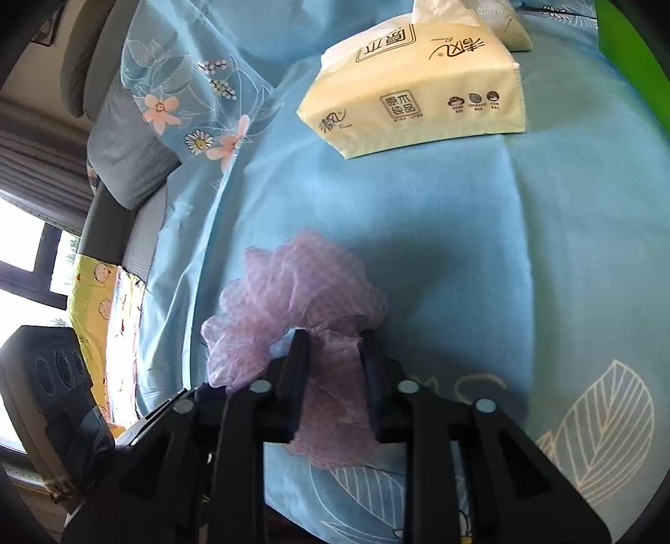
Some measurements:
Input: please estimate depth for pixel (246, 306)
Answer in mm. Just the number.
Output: 130
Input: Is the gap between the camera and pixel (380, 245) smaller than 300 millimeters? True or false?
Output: True
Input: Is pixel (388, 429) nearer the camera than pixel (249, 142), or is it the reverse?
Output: pixel (388, 429)
